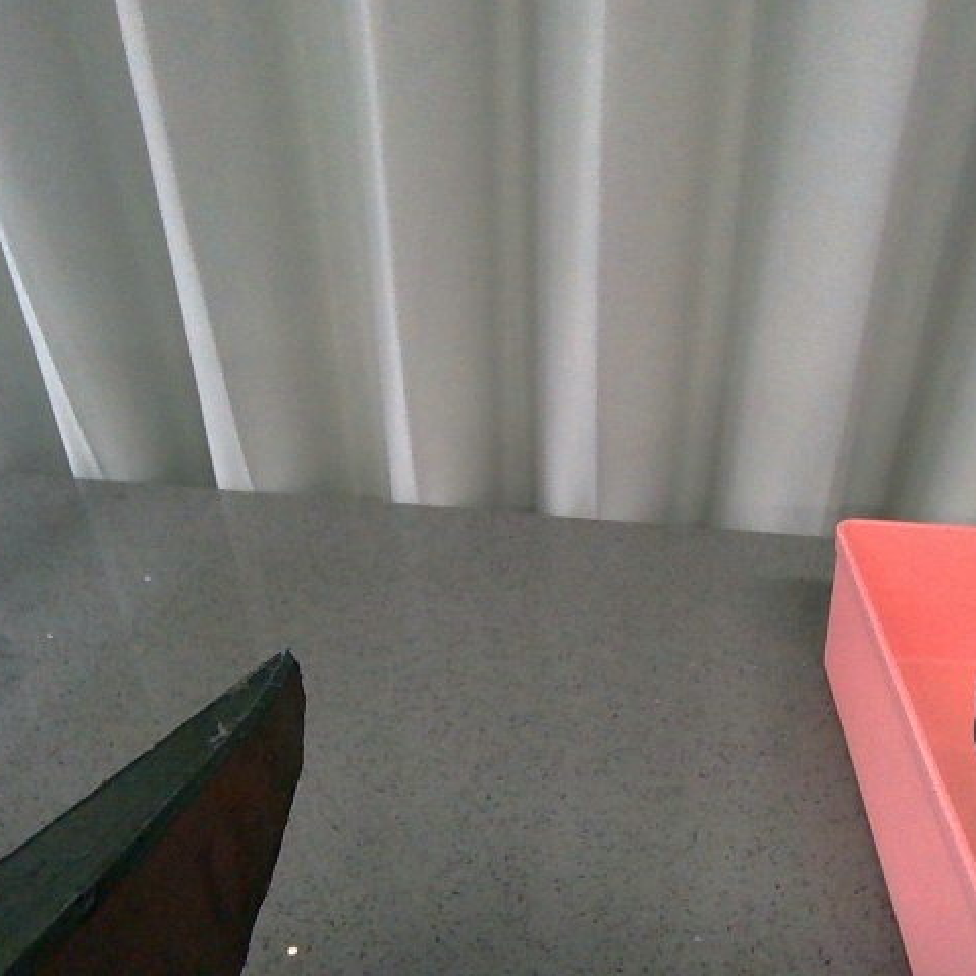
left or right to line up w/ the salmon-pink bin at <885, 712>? Right.
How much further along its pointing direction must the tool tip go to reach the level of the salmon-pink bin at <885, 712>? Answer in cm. Roughly 21.8 cm ahead of the tips.
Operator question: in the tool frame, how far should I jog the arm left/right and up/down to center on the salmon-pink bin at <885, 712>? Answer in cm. Move the gripper 15.3 cm right and 22.2 cm down.
